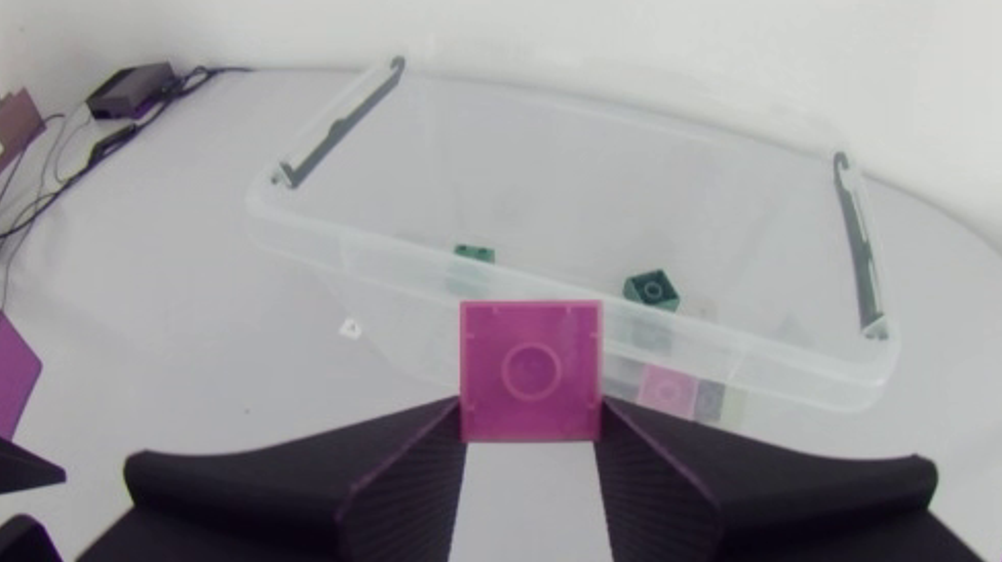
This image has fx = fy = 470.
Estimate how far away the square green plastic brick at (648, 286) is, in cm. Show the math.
Real size ≈ 4.1 cm
Edge pixels: (625, 281), (677, 294)
Size in pixels = √((677 − 625)² + (294 − 281)²) = 54 px
Distance = focal length × real size ÷ size in pixels = 470 × 4.1 ÷ 54 = 35.7 cm
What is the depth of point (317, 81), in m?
0.580
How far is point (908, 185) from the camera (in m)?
0.475
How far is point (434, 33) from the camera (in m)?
0.520
